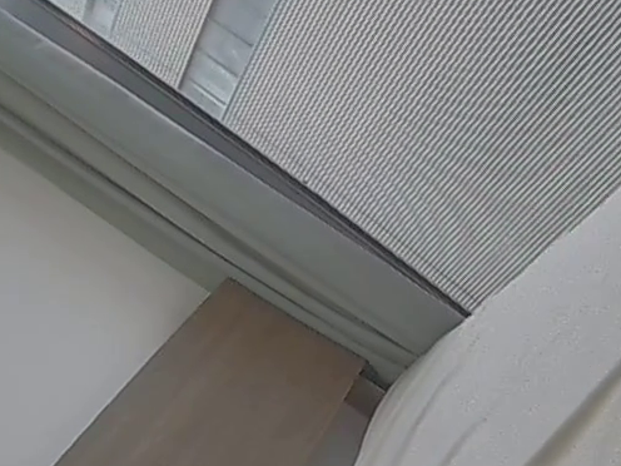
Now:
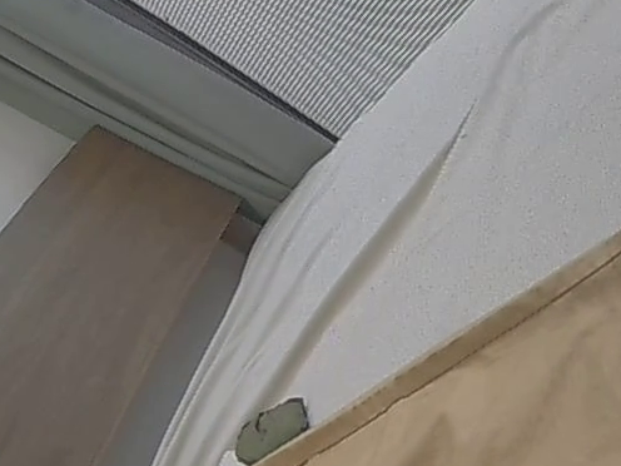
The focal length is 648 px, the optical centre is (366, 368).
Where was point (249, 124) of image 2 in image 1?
[375, 288]
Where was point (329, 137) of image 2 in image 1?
[458, 309]
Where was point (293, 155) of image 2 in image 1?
[418, 323]
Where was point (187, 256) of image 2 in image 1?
[309, 415]
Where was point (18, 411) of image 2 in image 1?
out of view
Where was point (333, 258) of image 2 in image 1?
[482, 458]
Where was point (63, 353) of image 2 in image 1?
out of view
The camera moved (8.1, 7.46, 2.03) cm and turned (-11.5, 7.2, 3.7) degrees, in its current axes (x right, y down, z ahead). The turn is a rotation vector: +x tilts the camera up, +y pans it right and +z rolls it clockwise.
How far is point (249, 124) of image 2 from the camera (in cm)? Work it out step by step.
Same point in image 1: (375, 288)
Lens distortion: too large to triangulate
Depth by eye: about 129.3 cm
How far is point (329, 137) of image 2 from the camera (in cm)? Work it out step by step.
Same point in image 1: (458, 309)
Lens distortion: too large to triangulate
Depth by eye: about 137.8 cm
